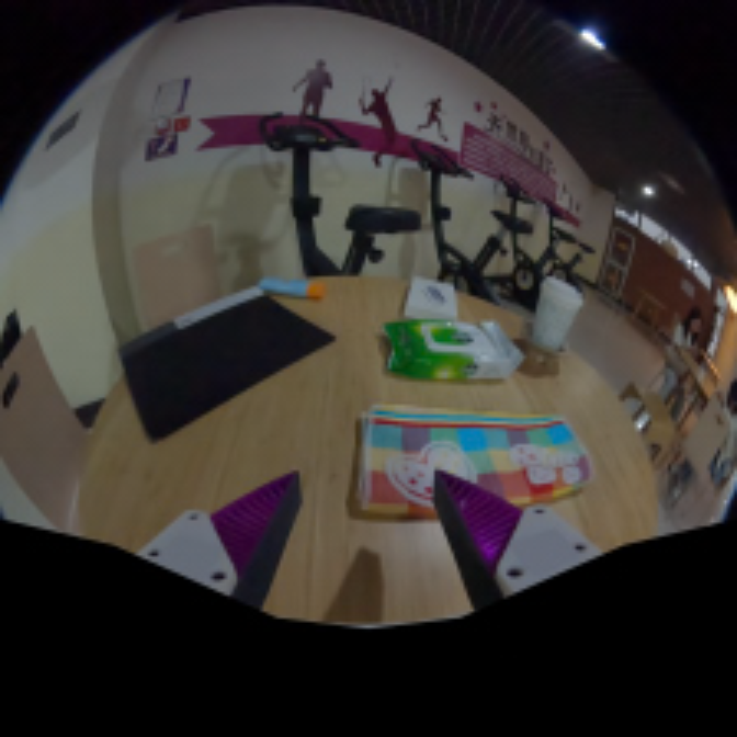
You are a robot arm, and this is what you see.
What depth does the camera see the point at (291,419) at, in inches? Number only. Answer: 12.6
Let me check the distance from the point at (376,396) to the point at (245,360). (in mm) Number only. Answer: 194
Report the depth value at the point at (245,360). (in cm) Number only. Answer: 38.7
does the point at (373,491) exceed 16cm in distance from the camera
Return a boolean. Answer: True
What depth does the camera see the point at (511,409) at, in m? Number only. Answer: 0.376
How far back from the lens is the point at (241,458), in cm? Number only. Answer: 26.6
